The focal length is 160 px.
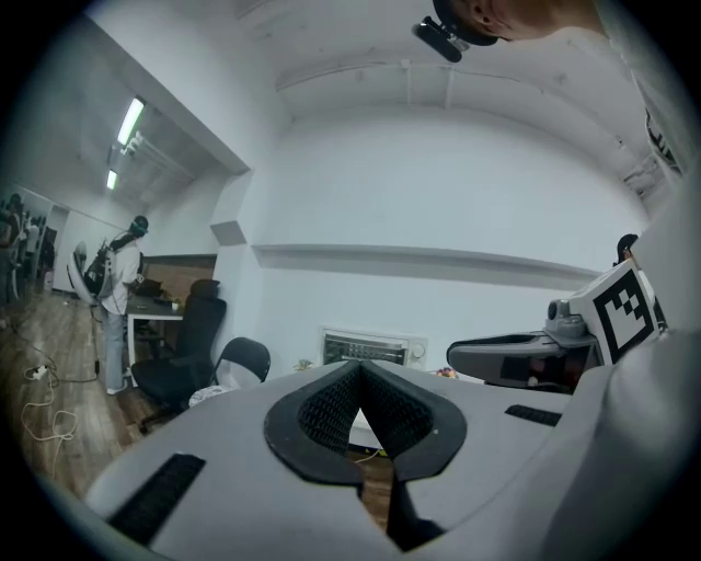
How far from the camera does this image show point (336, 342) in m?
0.637

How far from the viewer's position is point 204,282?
1.095 metres

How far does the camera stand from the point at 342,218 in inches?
41.58

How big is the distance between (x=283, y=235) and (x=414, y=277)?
0.976 m

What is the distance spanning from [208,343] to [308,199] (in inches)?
51.34

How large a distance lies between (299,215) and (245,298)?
77.5 centimetres

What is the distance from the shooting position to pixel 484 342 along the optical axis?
15.9cm

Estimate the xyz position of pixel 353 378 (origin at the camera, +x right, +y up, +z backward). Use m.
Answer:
(-0.001, -0.063, -0.097)

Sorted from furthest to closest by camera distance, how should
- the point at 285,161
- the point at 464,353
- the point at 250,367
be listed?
the point at 285,161 → the point at 250,367 → the point at 464,353

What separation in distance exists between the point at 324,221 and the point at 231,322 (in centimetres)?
103.1

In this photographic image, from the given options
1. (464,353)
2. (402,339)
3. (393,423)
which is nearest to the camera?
(393,423)

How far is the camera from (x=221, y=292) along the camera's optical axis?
1.146 metres

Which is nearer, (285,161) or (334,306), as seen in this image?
(334,306)

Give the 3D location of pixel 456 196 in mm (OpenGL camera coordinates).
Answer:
(665, 545, -915)

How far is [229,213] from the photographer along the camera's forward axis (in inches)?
42.71

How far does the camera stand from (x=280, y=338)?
3.847ft

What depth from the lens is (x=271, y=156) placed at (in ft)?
4.262

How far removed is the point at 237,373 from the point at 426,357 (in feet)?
4.352

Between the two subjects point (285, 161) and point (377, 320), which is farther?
point (285, 161)

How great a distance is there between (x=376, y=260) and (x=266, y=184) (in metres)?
1.183

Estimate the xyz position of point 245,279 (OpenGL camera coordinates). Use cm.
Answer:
(-86.1, 0.0, -117.7)

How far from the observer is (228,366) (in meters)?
1.027

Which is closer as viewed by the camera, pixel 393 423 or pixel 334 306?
pixel 393 423
